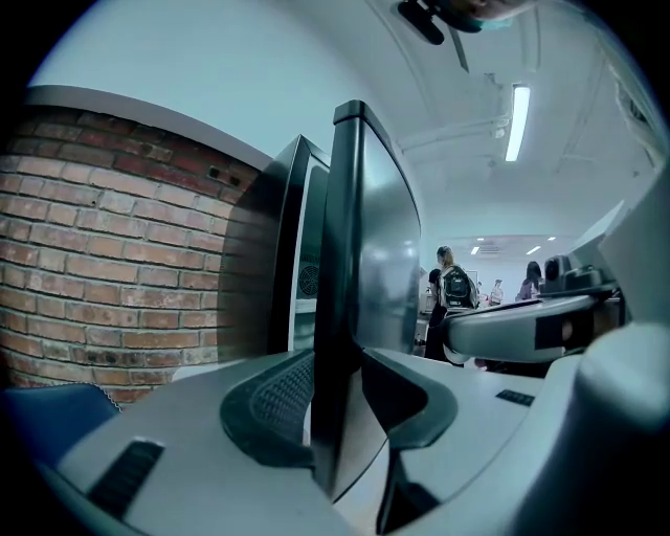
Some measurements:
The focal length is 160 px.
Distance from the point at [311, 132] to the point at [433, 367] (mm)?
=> Around 826 mm, point to point.
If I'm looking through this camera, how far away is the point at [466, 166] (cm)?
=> That's 186.9 cm.
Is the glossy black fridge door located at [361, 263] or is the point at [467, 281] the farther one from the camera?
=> The point at [467, 281] is further away.
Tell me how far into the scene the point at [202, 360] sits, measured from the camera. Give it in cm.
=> About 37.2 cm.
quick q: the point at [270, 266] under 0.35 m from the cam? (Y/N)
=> Y
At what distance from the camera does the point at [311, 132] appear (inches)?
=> The depth is 21.7 in.
